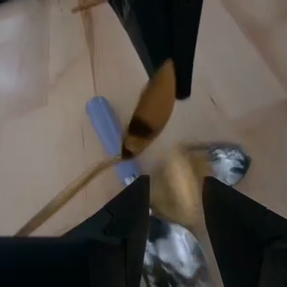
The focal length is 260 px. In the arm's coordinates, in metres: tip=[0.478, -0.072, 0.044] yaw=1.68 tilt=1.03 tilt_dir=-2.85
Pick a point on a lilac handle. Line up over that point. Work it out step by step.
Lilac handle: at (105, 128)
Where the gripper would land: (198, 225)
Offset right in the picture ≈ -0.057 m
Offset up in the picture ≈ 0.073 m
Picture right, in the arm's axes = (cos(yaw), sin(yaw)) = (cos(1.68), sin(1.68)) = (-0.109, 0.994)
Picture up, in the arm's axes = (-sin(yaw), cos(yaw)) = (-0.994, -0.109)
Move = offset right * picture right + offset up * picture up = -0.057 * (-0.109, 0.994) + 0.073 * (-0.994, -0.109) = (-0.066, -0.065) m
New position = tip + move = (0.478, -0.072) + (-0.066, -0.065) = (0.412, -0.137) m
Distance to move = sqrt((-0.066)^2 + (-0.065)^2) = 0.093 m
Lined up to begin with (within 0.02 m)? 0.093 >= 0.02, so no
